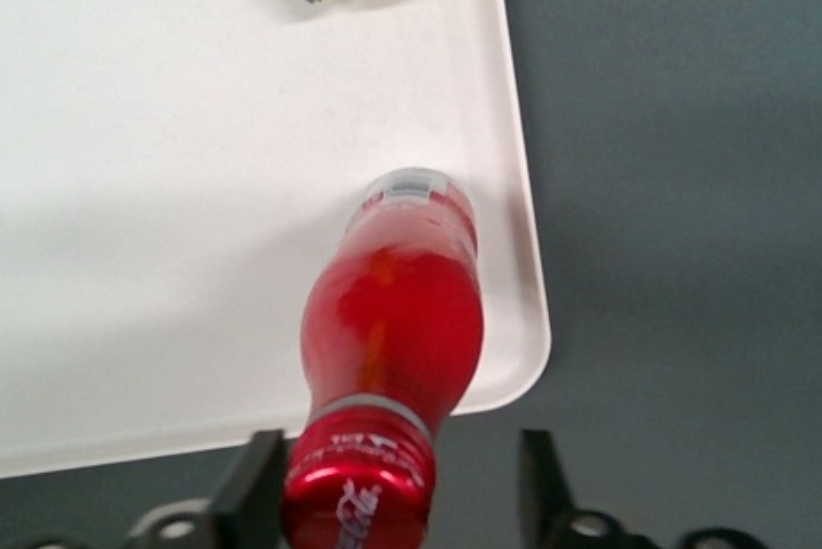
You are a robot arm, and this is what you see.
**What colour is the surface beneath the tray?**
Dark bluish grey

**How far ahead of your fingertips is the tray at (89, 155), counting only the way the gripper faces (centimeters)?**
14.6 centimetres

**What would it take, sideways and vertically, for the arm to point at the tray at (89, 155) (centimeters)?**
left: 14.0 centimetres, then up: 6.6 centimetres

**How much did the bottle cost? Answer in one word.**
Unknown

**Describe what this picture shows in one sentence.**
A red bottle lies between the dark jaws of a gripper, over the corner of a white tray on a dark grey surface.

